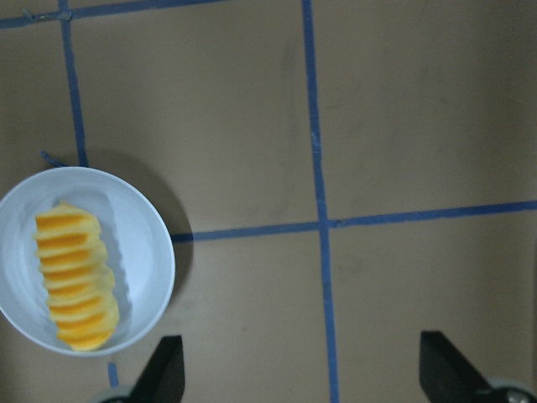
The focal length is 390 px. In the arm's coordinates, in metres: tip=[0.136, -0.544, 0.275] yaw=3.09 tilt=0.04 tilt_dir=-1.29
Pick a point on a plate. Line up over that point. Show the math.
Plate: at (135, 235)
Where the gripper would land: (286, 237)
Gap right in the image ≈ -0.174 m
Gap up in the image ≈ 0.006 m
Image right, in the arm's axes = (cos(yaw), sin(yaw)) = (cos(3.09), sin(3.09)) = (-0.999, 0.052)
Image up, in the arm's axes = (-sin(yaw), cos(yaw)) = (-0.052, -0.999)
Move = gap right × image right + gap up × image up = -0.174 × (-0.999, 0.052) + 0.006 × (-0.052, -0.999) = (0.174, -0.015) m
Target = tip + move = (0.136, -0.544) + (0.174, -0.015) = (0.310, -0.559) m
Length of the move = √(0.174² + (-0.015)²) = 0.175 m
Already lined up (within 0.02 m)? 0.175 ≥ 0.02, so no
